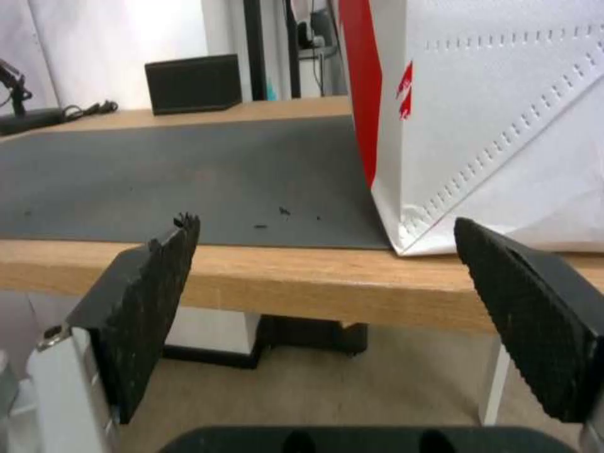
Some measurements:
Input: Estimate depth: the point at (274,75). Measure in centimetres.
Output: Depth: 137.5 centimetres.
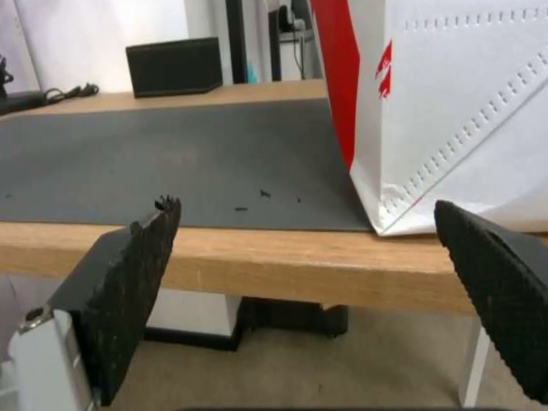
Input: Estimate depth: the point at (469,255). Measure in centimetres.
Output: Depth: 10.1 centimetres.
